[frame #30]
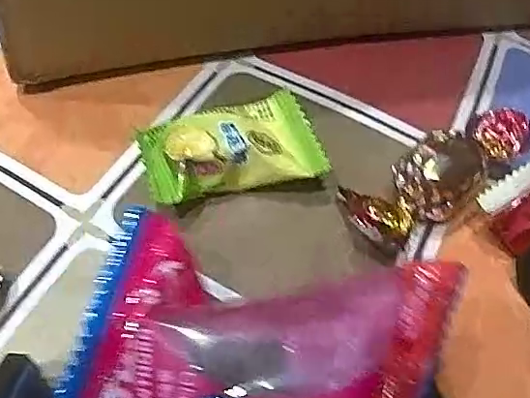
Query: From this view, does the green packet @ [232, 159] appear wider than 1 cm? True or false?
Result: True.
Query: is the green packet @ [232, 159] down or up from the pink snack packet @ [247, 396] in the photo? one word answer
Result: up
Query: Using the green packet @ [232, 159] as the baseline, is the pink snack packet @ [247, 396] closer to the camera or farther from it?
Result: closer
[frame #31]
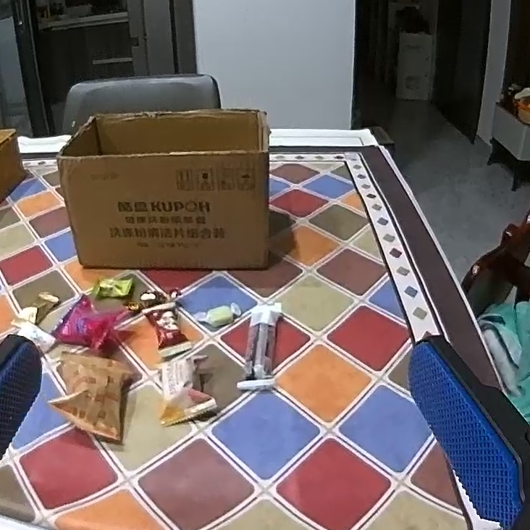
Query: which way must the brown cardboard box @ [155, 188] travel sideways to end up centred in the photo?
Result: right
